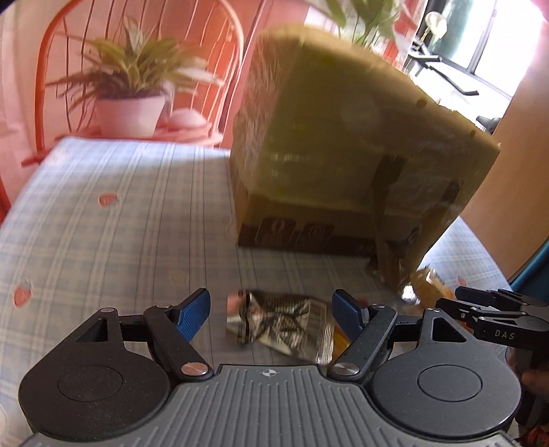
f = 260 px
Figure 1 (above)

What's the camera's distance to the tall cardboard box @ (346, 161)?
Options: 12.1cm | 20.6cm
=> 20.6cm
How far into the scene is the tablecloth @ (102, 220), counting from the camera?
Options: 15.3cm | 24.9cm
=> 24.9cm
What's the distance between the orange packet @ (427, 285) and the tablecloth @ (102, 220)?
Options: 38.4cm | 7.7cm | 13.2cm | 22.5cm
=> 38.4cm
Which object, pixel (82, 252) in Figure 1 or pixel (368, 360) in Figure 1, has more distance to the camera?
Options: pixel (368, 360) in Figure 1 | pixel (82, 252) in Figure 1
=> pixel (82, 252) in Figure 1
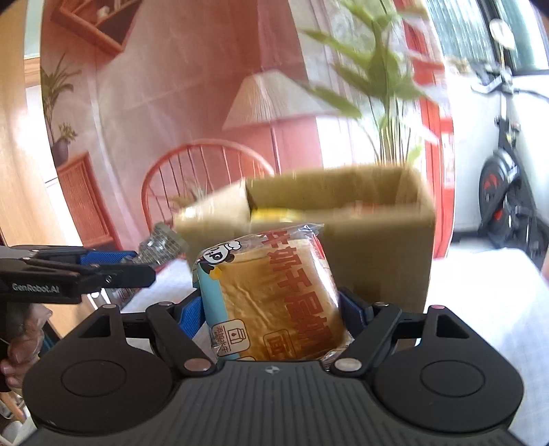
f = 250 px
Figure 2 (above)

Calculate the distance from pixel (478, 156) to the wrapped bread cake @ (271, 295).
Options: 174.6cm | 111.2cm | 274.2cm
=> 174.6cm
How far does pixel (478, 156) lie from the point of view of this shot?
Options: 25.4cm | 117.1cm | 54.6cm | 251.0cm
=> 117.1cm
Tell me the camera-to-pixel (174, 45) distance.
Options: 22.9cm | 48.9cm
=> 48.9cm
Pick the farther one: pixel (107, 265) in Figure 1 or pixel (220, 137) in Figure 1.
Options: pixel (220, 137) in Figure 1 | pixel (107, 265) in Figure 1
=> pixel (220, 137) in Figure 1
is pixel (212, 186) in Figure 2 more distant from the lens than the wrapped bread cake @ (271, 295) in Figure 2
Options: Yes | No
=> Yes
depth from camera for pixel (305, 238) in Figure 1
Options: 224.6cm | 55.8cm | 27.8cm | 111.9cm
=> 27.8cm
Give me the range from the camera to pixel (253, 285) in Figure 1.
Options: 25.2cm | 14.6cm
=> 25.2cm
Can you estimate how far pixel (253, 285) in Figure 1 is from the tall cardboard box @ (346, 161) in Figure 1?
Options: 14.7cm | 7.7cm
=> 14.7cm
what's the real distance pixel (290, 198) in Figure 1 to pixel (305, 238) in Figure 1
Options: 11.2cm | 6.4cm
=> 6.4cm
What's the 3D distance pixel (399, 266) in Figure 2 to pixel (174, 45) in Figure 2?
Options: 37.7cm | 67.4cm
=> 67.4cm
